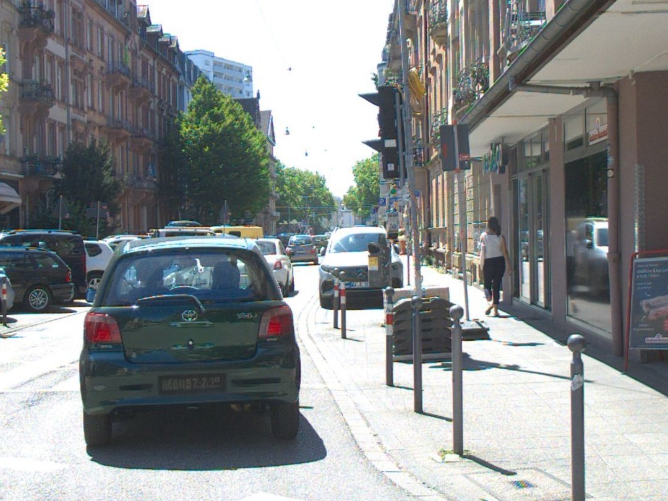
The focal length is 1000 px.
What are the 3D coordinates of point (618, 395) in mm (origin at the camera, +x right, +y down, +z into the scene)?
(2399, 1167, 8613)

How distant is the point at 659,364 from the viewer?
399 inches

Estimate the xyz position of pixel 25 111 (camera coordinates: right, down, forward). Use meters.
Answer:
(-16.05, -6.92, 51.11)

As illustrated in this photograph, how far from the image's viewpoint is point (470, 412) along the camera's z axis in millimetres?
8292

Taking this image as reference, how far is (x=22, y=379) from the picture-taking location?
444 inches

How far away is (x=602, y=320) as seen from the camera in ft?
34.5

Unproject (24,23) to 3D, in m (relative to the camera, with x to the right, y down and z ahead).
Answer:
(-16.94, -11.86, 53.69)

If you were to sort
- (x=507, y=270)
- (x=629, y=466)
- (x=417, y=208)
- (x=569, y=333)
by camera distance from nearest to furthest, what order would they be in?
(x=629, y=466) → (x=569, y=333) → (x=507, y=270) → (x=417, y=208)

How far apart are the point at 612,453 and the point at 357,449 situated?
1.77 metres

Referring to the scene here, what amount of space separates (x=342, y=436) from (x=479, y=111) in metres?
7.41

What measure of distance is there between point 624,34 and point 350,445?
4.11m

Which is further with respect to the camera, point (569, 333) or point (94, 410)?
point (569, 333)

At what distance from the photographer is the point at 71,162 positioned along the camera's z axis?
50943 millimetres

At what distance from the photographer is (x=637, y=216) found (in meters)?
11.0

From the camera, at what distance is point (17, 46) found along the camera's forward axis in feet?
167

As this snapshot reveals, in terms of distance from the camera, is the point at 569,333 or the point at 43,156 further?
the point at 43,156

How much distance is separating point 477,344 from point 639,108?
12.2ft

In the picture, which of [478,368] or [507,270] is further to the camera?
[507,270]

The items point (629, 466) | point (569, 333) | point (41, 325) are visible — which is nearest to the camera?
point (629, 466)

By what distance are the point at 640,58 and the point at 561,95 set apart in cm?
179

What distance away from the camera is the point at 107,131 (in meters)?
68.7

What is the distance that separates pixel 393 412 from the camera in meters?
8.56

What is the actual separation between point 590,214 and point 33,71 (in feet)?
160
